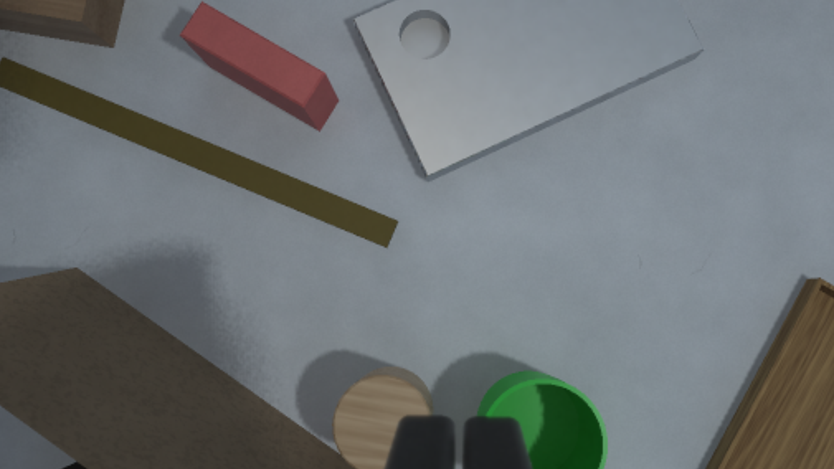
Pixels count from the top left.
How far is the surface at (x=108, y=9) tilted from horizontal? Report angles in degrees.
around 90 degrees
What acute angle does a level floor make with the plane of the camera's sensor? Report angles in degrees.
around 6 degrees
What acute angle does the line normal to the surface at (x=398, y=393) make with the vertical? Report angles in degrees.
around 0 degrees
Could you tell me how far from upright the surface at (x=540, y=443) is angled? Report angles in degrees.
around 90 degrees
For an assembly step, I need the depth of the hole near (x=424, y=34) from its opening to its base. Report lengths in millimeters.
around 9 mm
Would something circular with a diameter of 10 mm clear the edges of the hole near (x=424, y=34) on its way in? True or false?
true
